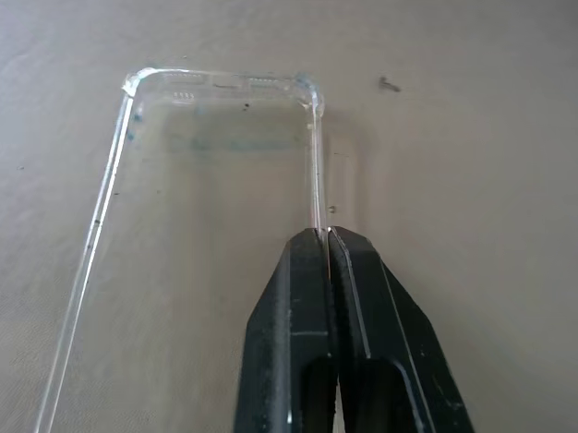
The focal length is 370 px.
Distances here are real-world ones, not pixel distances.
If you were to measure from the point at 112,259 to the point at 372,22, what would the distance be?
0.412ft

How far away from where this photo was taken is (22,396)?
87 mm

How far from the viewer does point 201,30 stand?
0.139m

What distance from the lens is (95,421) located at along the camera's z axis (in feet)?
0.277

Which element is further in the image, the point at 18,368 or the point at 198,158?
the point at 198,158

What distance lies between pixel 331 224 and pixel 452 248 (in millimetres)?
35

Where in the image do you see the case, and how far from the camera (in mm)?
(206, 180), 112 mm

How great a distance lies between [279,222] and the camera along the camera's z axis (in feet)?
0.347

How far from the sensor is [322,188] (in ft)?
0.362

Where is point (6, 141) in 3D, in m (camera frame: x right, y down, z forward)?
(-0.092, -0.024, 0.117)

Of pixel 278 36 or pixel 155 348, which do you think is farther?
pixel 278 36

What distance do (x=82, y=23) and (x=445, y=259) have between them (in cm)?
15.7

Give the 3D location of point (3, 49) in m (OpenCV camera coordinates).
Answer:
(-0.106, -0.062, 0.135)

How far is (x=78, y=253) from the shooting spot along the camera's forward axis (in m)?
0.102

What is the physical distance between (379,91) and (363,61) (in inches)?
0.59

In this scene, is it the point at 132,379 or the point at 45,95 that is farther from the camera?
the point at 45,95

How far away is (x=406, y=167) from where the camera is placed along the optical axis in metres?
0.114

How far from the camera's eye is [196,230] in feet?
0.345
